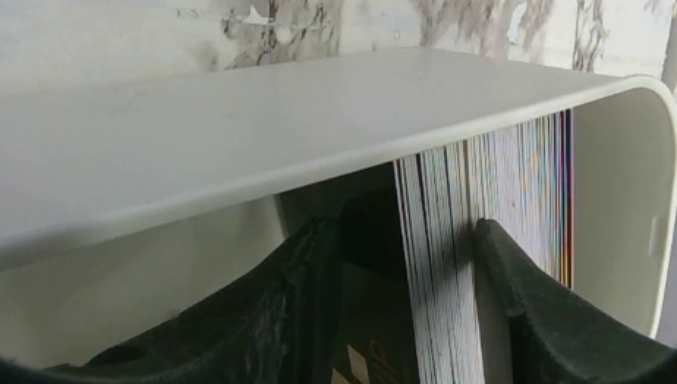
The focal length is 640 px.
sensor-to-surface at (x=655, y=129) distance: 6 in
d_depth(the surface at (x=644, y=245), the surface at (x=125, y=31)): 1 in
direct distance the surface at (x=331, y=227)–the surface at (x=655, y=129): 3 in
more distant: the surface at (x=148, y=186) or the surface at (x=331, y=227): the surface at (x=331, y=227)
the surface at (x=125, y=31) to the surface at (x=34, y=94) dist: 1 in
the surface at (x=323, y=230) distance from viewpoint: 5 in
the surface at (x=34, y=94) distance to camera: 5 in
